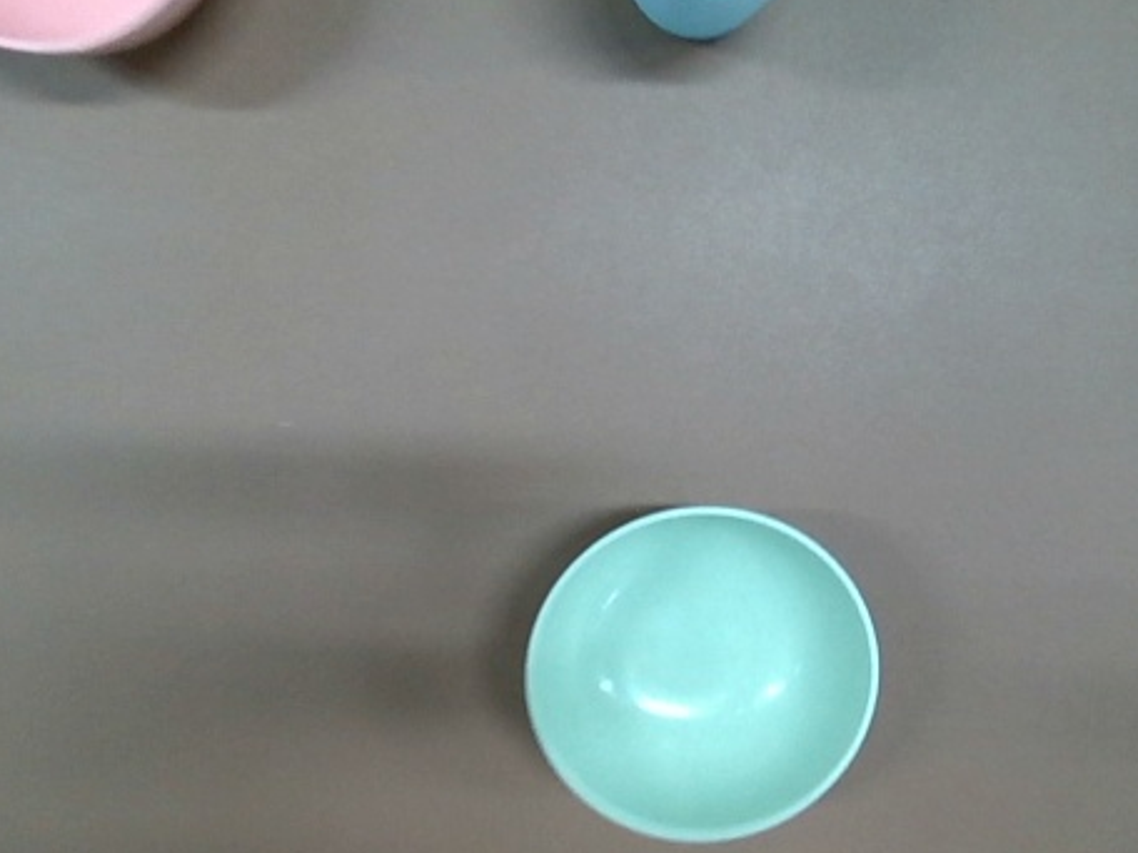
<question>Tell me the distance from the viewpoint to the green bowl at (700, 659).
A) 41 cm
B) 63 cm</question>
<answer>A) 41 cm</answer>
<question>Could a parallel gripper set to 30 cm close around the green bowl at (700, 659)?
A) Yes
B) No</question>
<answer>A) Yes</answer>
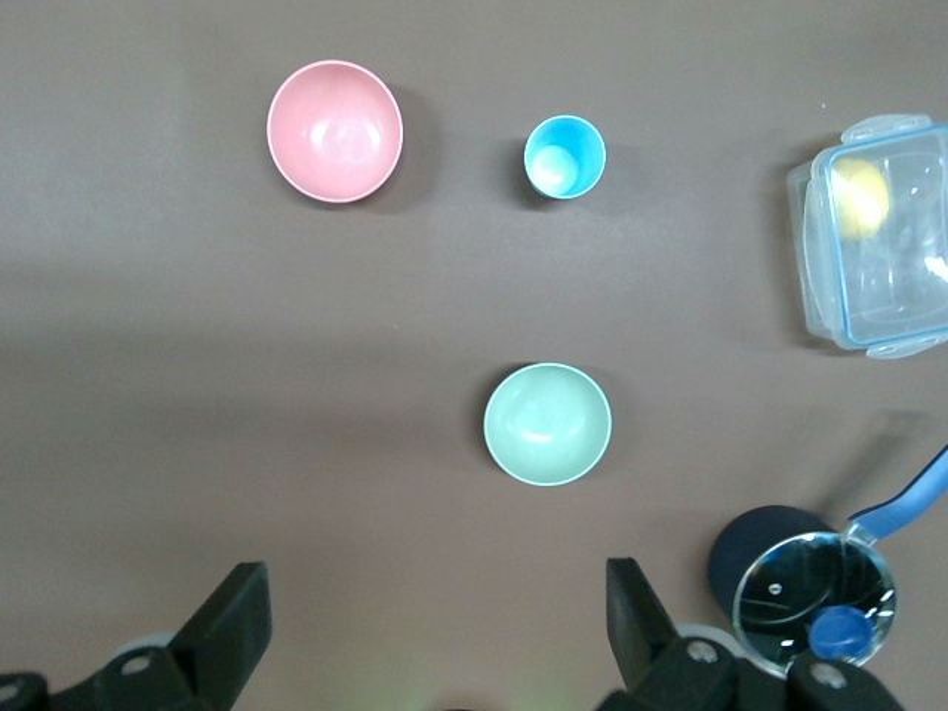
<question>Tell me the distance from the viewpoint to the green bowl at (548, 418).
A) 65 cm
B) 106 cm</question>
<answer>A) 65 cm</answer>
